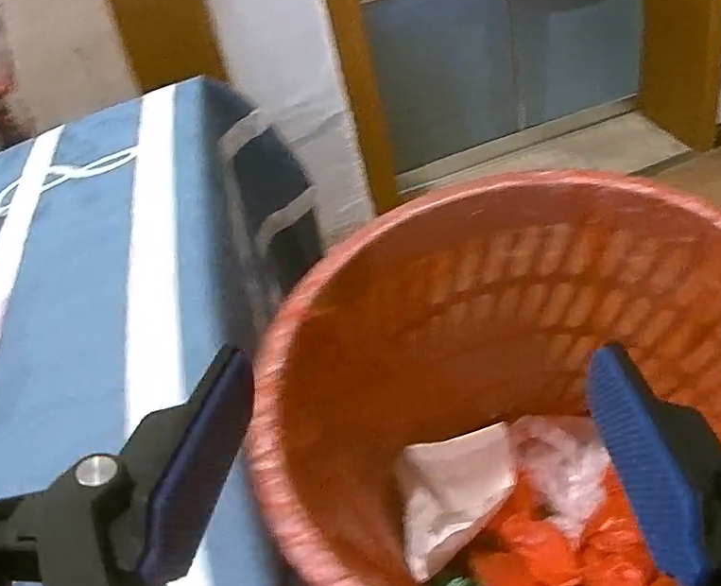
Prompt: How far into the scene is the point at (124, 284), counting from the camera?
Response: 334 mm, roughly.

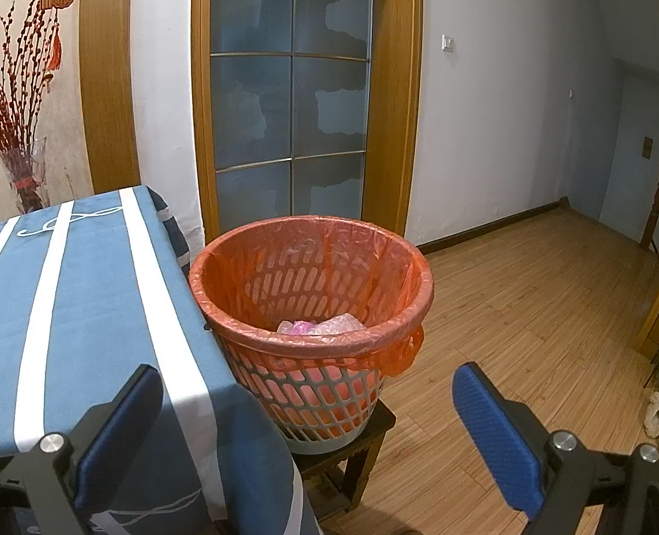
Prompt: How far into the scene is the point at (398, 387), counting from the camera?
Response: 1197 mm, roughly.

